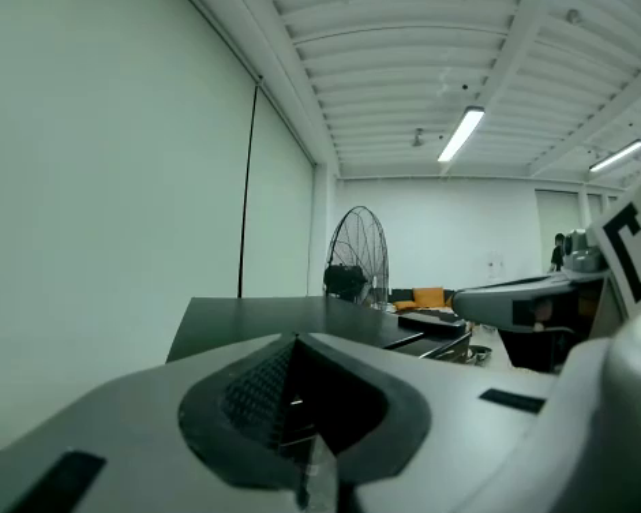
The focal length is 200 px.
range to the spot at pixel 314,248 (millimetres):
2881
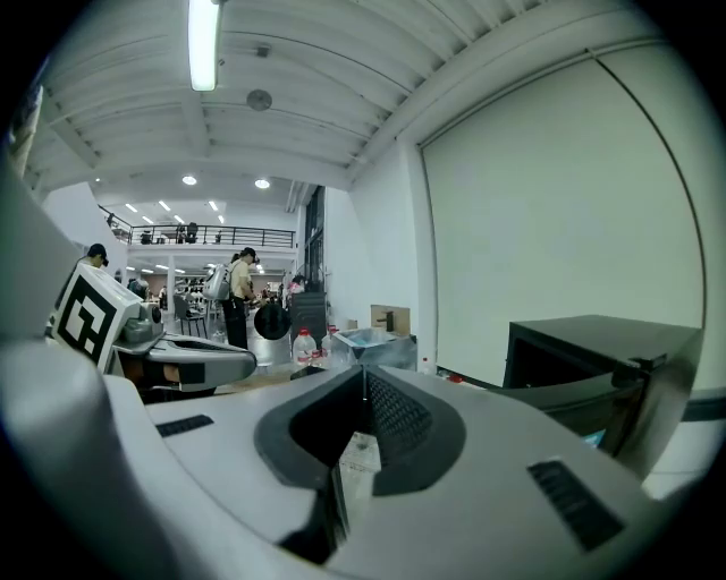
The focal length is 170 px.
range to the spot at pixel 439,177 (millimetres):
1324
